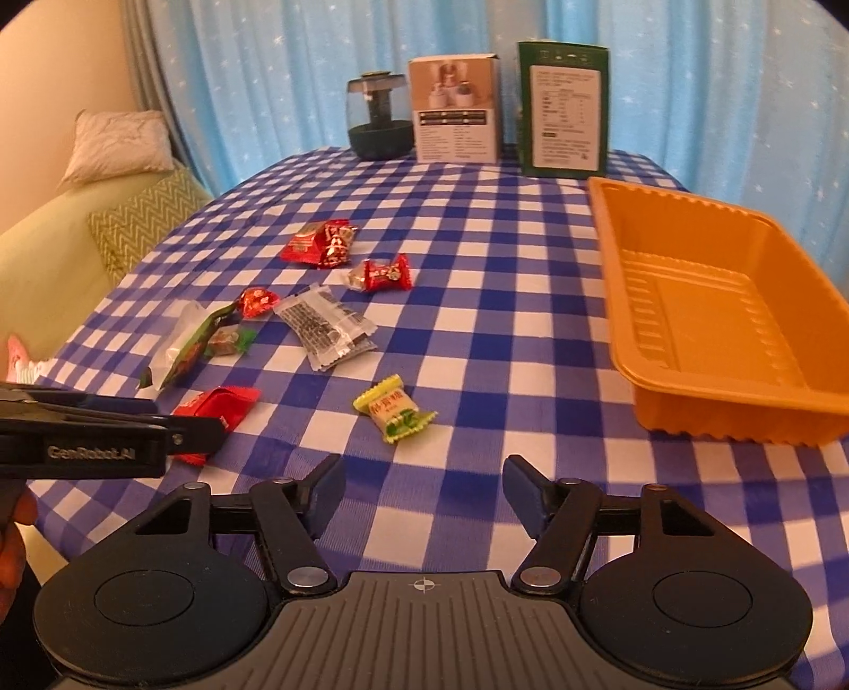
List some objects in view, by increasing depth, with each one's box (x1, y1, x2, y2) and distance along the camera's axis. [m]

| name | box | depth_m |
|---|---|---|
| yellow candy wrapper | [353, 374, 437, 443] | 0.208 |
| red candy wrapper | [173, 386, 261, 465] | 0.225 |
| silver plastic packet | [274, 283, 377, 371] | 0.254 |
| green candy wrapper | [205, 325, 256, 357] | 0.274 |
| red candy wrapper | [237, 287, 280, 319] | 0.302 |
| red candy wrapper | [363, 253, 412, 292] | 0.308 |
| red candy wrapper | [280, 219, 356, 268] | 0.363 |
| green cardboard box | [517, 41, 609, 179] | 0.436 |
| brown cardboard box | [409, 54, 501, 163] | 0.509 |
| dark plastic container | [347, 72, 414, 161] | 0.620 |
| green patterned pillow | [88, 167, 211, 285] | 0.939 |

